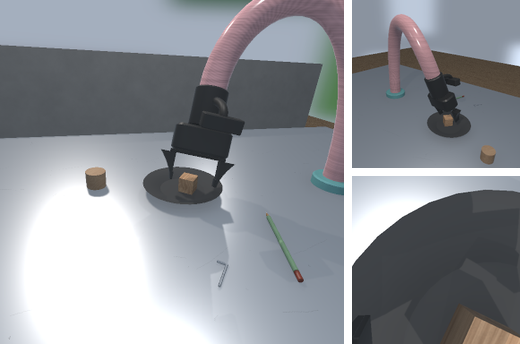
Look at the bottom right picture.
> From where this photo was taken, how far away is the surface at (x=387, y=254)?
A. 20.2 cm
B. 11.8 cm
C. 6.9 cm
B
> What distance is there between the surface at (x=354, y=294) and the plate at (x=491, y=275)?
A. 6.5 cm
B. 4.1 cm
A
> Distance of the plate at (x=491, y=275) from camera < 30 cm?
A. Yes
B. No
A
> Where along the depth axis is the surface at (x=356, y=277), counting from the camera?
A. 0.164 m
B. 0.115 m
B
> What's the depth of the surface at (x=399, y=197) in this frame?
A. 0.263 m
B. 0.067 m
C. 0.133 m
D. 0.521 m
C
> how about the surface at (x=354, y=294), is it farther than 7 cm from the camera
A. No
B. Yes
B
